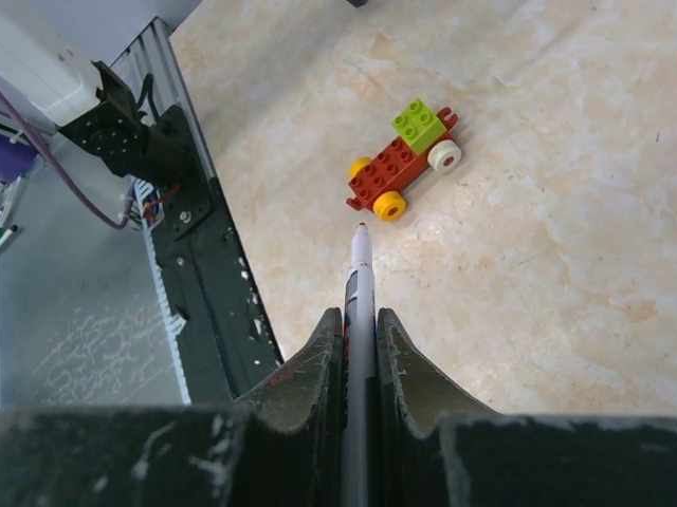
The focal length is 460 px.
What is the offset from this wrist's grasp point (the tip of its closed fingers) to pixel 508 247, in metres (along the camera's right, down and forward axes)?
(0.125, -0.026, 0.200)

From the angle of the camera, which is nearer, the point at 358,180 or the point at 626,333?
the point at 626,333

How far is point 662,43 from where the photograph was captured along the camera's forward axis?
1.053 ft

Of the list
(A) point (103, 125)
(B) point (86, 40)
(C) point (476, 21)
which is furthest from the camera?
(B) point (86, 40)

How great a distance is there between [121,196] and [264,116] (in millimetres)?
253

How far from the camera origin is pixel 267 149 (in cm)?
53.1

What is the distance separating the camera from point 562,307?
31.6 cm

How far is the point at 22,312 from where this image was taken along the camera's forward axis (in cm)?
72.6

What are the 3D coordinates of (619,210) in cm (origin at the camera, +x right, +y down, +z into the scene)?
(20.1, -3.1, 31.0)

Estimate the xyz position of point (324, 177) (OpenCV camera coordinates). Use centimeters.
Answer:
(-1.3, -7.7, 47.2)

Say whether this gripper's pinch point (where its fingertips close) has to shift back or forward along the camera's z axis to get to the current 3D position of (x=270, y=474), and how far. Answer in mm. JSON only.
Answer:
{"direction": "back", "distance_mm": 113}

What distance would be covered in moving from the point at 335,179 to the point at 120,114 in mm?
232

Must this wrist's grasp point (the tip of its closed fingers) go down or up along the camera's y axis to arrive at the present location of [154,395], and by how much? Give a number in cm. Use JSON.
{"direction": "down", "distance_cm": 13.5}

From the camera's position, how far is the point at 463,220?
37.5 centimetres

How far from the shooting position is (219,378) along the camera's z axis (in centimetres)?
47.4

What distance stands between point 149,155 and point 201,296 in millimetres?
175

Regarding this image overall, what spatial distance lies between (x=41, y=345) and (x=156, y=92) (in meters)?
0.395

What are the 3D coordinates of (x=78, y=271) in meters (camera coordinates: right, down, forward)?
(-0.363, 0.026, 0.671)

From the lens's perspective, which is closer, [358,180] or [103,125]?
[358,180]

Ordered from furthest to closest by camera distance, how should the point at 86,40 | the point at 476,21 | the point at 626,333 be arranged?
the point at 86,40, the point at 476,21, the point at 626,333

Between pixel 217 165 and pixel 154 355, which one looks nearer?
pixel 154 355

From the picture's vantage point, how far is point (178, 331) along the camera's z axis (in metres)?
0.526

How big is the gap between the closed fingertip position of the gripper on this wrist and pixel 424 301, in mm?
237

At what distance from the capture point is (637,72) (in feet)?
1.070

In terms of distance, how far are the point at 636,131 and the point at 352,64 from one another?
0.951 feet

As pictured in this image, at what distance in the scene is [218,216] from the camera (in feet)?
1.786

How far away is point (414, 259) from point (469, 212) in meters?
0.061
